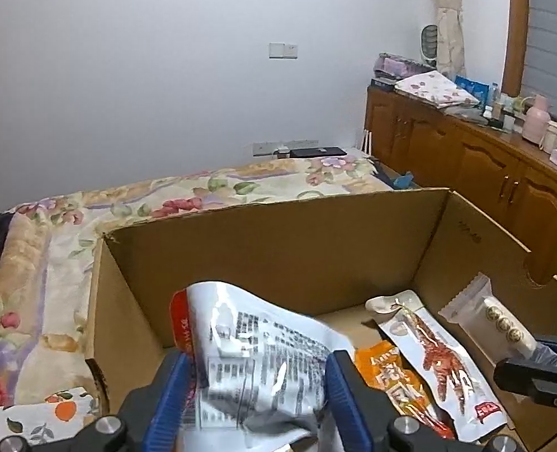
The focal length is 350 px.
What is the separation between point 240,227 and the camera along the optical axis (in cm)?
24.4

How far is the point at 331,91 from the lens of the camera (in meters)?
2.003

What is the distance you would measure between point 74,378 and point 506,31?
225.5 centimetres

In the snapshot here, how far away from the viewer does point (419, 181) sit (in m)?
1.801

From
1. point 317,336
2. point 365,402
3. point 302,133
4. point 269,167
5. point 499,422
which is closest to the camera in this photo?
point 365,402

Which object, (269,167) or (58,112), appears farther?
(58,112)

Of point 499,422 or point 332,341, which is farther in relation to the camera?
point 499,422

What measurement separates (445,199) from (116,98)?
1.742 m

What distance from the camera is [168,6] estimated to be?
142.4 cm

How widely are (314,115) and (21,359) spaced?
1968 mm

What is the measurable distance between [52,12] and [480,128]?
2.116 m

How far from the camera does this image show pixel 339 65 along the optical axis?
191.9 centimetres

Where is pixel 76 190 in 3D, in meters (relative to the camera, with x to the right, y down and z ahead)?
(-1.142, -0.233, 1.722)

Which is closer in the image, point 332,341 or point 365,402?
point 365,402

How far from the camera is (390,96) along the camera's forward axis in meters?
1.860

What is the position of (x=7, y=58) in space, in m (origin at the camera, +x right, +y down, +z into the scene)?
(-1.342, -0.922, 1.191)

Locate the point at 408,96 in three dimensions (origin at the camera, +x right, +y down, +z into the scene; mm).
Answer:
(689, -700, 1651)

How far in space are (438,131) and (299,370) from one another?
1758 mm

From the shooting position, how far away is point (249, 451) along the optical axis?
0.292ft

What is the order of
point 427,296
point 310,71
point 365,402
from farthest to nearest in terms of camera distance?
point 310,71
point 427,296
point 365,402

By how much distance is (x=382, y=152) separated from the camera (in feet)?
6.807

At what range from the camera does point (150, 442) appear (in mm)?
65

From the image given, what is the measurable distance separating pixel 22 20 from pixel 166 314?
1.851m
